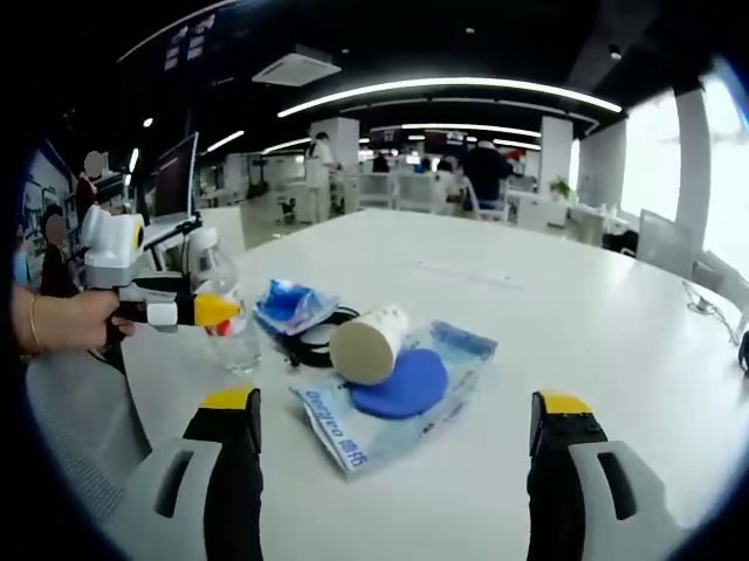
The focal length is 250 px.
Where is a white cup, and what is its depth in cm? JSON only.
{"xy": [365, 345], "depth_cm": 22.3}
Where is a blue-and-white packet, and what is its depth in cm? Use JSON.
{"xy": [363, 441], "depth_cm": 18.5}
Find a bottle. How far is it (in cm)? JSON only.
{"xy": [214, 274], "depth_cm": 20.0}
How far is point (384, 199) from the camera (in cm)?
299.5
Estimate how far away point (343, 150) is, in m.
5.042
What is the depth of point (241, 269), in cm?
54.7
